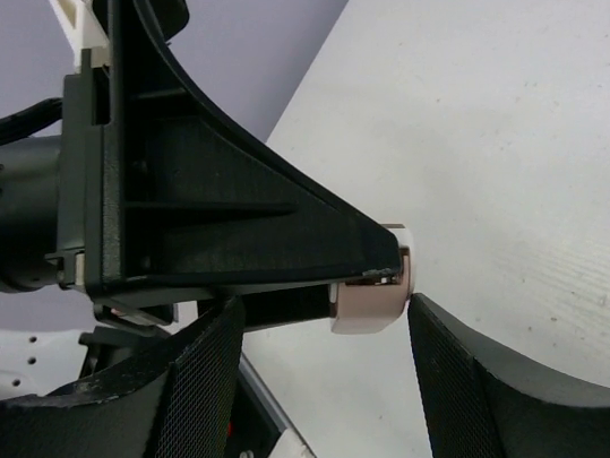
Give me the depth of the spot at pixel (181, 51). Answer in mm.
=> 612 mm
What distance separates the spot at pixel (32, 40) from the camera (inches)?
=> 21 in
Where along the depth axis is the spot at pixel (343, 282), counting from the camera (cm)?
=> 13 cm
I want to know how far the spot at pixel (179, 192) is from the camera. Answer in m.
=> 0.13 m
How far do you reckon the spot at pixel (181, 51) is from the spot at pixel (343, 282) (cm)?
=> 57 cm
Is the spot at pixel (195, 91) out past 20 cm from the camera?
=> nope
